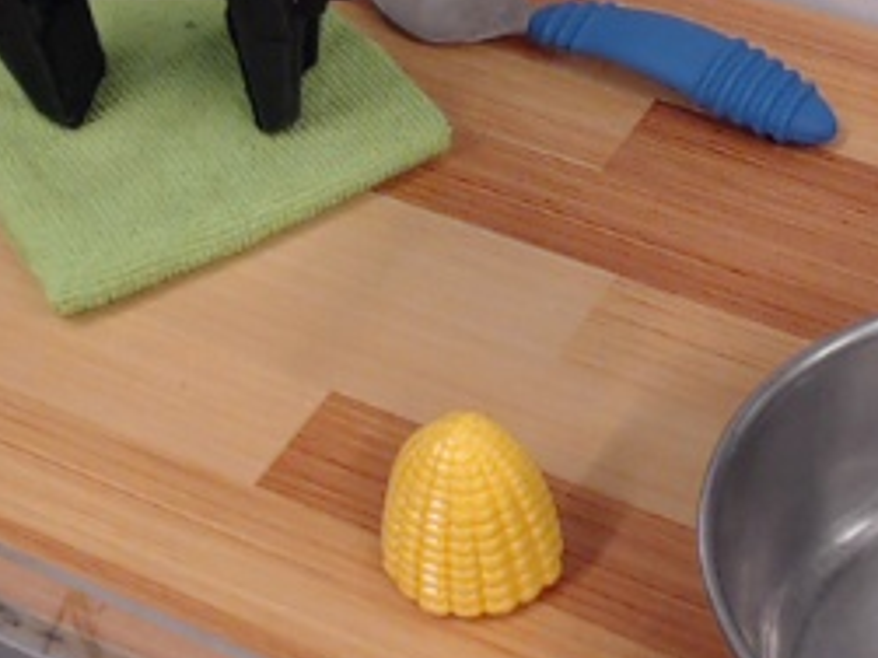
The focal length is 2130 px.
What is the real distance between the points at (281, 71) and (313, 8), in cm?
2.3
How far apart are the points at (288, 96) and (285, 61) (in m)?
0.012
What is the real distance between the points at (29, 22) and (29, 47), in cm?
0.8
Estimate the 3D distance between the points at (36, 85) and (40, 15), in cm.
2.0
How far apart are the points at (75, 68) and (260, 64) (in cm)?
5.7
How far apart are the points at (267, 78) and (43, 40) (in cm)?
5.5
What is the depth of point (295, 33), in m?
0.495
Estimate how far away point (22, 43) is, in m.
0.507
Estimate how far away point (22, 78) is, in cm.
51.8
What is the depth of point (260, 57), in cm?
50.1
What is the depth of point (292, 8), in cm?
49.0
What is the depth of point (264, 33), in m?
0.494
